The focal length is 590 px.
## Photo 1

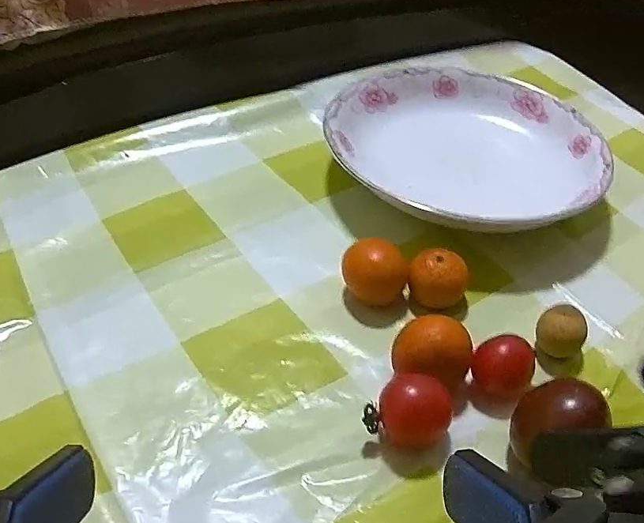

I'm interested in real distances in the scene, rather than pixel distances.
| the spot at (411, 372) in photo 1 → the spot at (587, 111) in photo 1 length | 32 centimeters. |
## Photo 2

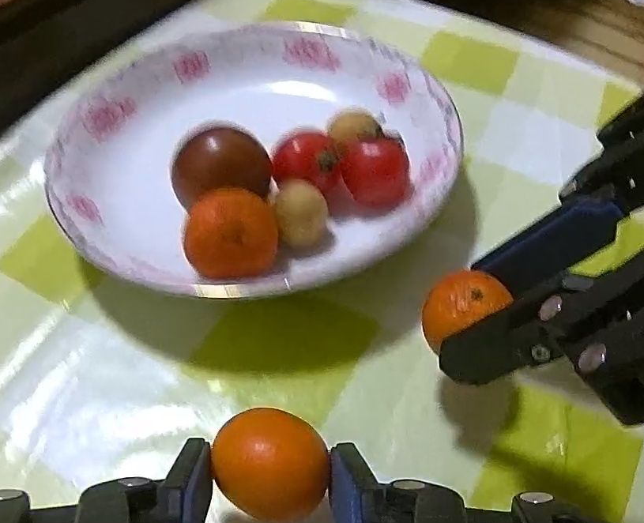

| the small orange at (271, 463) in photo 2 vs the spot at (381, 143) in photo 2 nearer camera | The small orange at (271, 463) in photo 2. |
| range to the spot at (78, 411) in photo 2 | 20 centimeters. |
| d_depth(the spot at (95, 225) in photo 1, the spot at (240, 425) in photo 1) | 10 centimeters. |
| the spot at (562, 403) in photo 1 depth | 20 centimeters. |
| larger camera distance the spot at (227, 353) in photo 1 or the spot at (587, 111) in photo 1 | The spot at (587, 111) in photo 1. |
